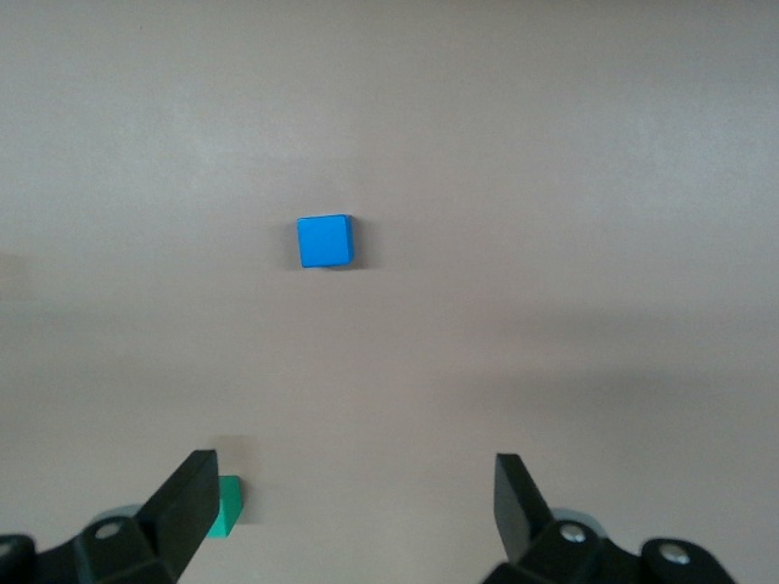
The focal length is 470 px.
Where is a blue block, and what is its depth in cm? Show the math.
Location: (325, 239)
Edge pixels: (299, 243), (353, 239)
Span in the image = sqrt((353 - 299)**2 + (243 - 239)**2) = 54 px
True span ~ 5.5 cm
Depth = focal length * true span / span in the image = 470 * 5.5 / 54 = 47.9 cm
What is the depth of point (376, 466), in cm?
56.7
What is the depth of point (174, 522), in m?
0.12
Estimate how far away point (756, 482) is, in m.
0.56
